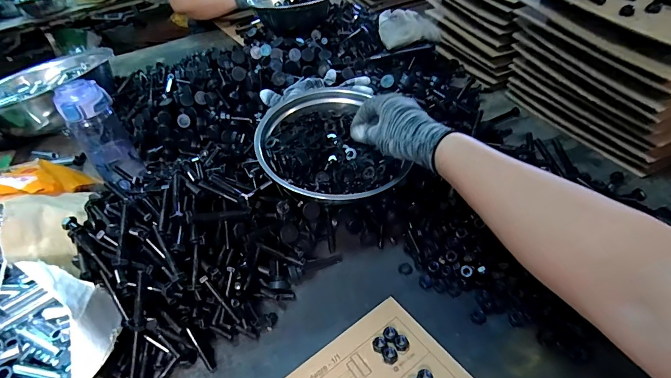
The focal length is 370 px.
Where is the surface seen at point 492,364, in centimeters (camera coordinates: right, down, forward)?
(17.1, 19.1, 39.5)

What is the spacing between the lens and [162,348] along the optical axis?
1.420 ft

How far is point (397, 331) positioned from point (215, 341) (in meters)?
0.228

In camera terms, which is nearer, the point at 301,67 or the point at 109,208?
the point at 109,208

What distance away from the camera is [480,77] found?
80.7 cm

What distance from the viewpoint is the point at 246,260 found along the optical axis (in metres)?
0.467

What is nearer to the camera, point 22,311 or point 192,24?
point 22,311

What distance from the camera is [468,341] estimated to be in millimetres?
414

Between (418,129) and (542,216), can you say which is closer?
(542,216)

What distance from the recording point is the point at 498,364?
394 millimetres

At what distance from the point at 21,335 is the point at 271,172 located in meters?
0.356

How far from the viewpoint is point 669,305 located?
0.229 meters

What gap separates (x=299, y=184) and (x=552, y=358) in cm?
35.3

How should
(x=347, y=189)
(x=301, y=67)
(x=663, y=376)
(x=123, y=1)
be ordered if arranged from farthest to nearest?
(x=123, y=1)
(x=301, y=67)
(x=347, y=189)
(x=663, y=376)

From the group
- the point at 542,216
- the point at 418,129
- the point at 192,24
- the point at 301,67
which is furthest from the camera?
the point at 192,24

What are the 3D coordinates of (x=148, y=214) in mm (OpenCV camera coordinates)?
(-225, 31, 439)

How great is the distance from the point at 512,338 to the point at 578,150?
1.227 feet

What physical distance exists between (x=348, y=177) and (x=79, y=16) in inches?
83.72

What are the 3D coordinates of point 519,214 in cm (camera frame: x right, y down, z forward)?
(15.9, 2.2, 31.8)

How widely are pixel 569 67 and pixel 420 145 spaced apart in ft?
1.229

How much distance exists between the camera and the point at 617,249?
256mm

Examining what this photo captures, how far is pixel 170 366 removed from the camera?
0.428 m

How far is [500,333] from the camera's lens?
1.369 ft
